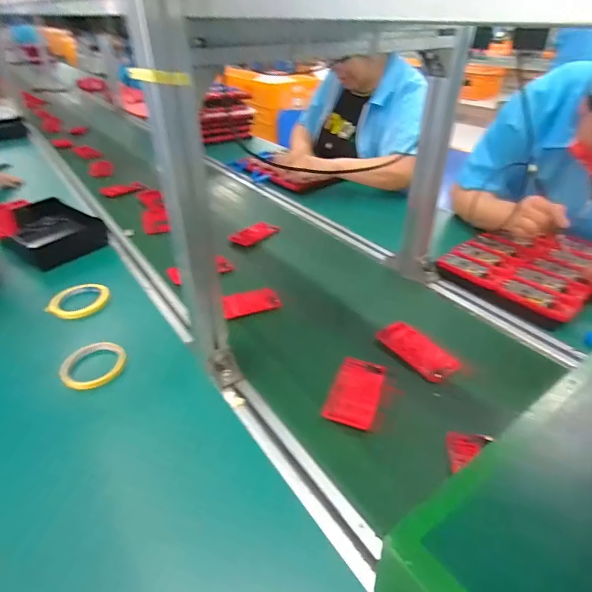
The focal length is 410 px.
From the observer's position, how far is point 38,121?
165.2 centimetres

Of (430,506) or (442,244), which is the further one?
(442,244)

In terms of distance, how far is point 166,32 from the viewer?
364mm

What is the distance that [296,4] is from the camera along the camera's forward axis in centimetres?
43.9

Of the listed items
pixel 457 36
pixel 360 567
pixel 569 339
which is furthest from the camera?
pixel 569 339

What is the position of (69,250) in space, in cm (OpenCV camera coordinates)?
(-47.1, -9.5, 84.6)

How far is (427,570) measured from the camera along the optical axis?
0.966 feet

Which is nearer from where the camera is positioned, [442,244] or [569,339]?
[569,339]

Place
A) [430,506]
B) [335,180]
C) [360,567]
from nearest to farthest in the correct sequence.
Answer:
[430,506] < [360,567] < [335,180]

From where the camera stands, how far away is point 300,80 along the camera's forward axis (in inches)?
100.10

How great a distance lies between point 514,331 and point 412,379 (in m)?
0.22

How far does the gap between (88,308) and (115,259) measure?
0.518 feet

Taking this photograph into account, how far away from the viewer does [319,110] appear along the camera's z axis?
134.0cm

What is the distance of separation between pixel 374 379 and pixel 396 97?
88.3 centimetres

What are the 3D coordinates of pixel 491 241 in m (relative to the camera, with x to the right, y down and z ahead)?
(0.424, -0.118, 0.880)

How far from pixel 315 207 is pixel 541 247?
61.0 cm

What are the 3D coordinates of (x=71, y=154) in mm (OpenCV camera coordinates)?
(-830, -525, 1508)

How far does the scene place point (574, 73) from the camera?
0.79 metres

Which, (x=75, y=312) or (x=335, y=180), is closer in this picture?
(x=75, y=312)

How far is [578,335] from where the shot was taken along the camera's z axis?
0.65 m

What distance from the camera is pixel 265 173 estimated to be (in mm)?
1255

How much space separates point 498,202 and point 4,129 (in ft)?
5.61

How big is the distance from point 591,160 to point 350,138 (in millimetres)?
665
